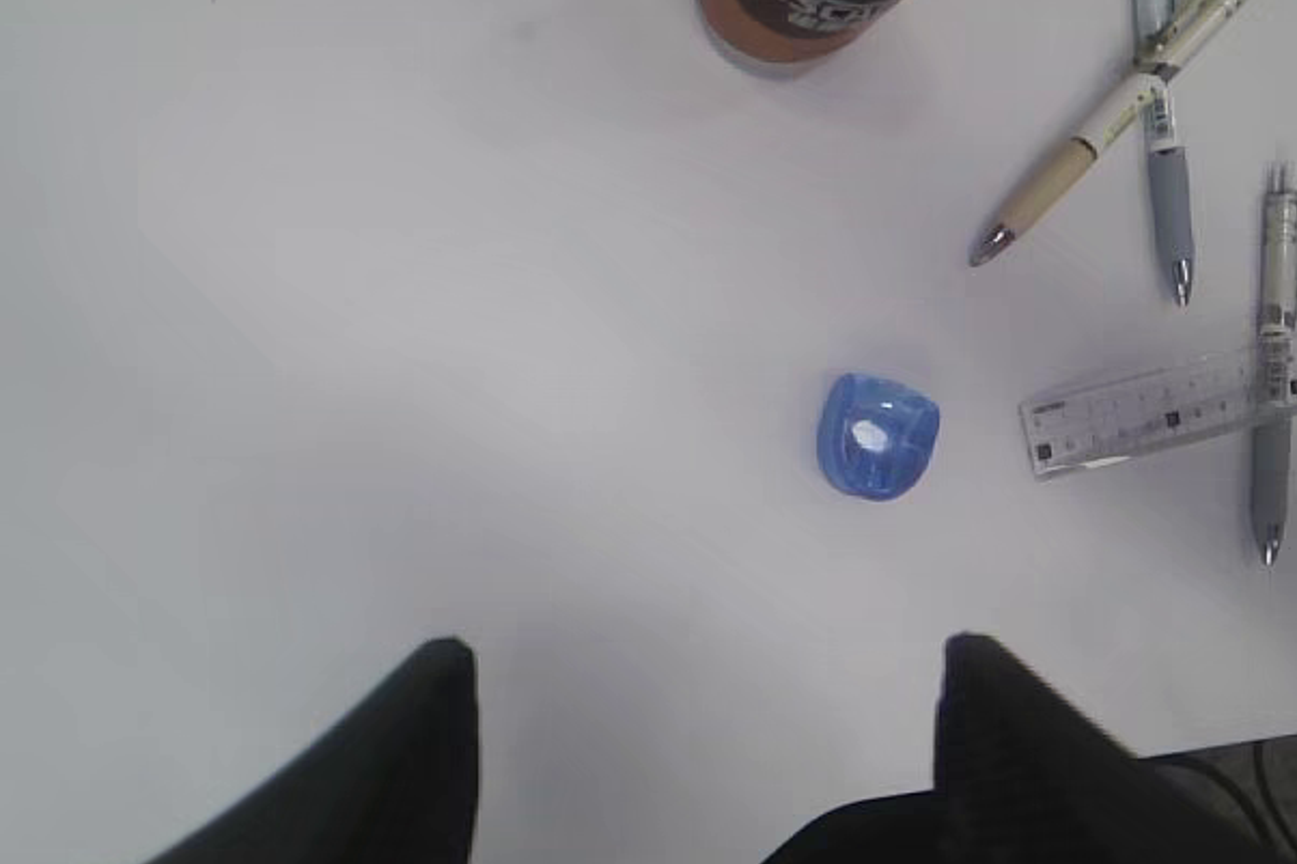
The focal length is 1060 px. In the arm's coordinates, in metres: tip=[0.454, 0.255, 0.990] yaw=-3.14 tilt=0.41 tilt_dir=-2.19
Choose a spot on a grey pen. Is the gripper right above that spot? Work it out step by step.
Grey pen: pixel (1170, 227)
Where the gripper would land: (526, 501)
Gap right in the picture ≈ 0.229 m
Gap up in the picture ≈ 0.097 m
Picture right, in the arm's axes = (cos(yaw), sin(yaw)) = (cos(-3.14), sin(-3.14)) = (-1.000, -0.002)
Picture up, in the arm's axes = (-sin(yaw), cos(yaw)) = (0.002, -1.000)
Move = gap right × picture right + gap up × picture up = 0.229 × (-1.000, -0.002) + 0.097 × (0.002, -1.000) = (-0.229, -0.097) m
Goal = tip + move = (0.454, 0.255) + (-0.229, -0.097) = (0.225, 0.158) m
Length of the move = √((-0.229)² + (-0.097)²) = 0.249 m
Lined up (within 0.02 m)? 0.249 ≥ 0.02, so no
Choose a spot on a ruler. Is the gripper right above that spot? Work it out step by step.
Ruler: pixel (1084, 427)
Where the gripper would land: (526, 501)
Gap right in the picture ≈ 0.202 m
Gap up in the picture ≈ 0.025 m
Picture right, in the arm's axes = (cos(yaw), sin(yaw)) = (cos(-3.14), sin(-3.14)) = (-1.000, -0.002)
Picture up, in the arm's axes = (-sin(yaw), cos(yaw)) = (0.002, -1.000)
Move = gap right × picture right + gap up × picture up = 0.202 × (-1.000, -0.002) + 0.025 × (0.002, -1.000) = (-0.202, -0.025) m
Goal = tip + move = (0.454, 0.255) + (-0.202, -0.025) = (0.252, 0.230) m
Length of the move = √((-0.202)² + (-0.025)²) = 0.204 m
Lined up (within 0.02 m)? 0.204 ≥ 0.02, so no
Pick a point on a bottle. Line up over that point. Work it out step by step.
Bottle: pixel (778, 7)
Where the gripper would land: (526, 501)
Gap right in the picture ≈ 0.066 m
Gap up in the picture ≈ 0.146 m
Picture right, in the arm's axes = (cos(yaw), sin(yaw)) = (cos(-3.14), sin(-3.14)) = (-1.000, -0.002)
Picture up, in the arm's axes = (-sin(yaw), cos(yaw)) = (0.002, -1.000)
Move = gap right × picture right + gap up × picture up = 0.066 × (-1.000, -0.002) + 0.146 × (0.002, -1.000) = (-0.066, -0.146) m
Goal = tip + move = (0.454, 0.255) + (-0.066, -0.146) = (0.388, 0.109) m
Length of the move = √((-0.066)² + (-0.146)²) = 0.160 m
Lined up before moving (within 0.02 m)? 0.160 ≥ 0.02, so no
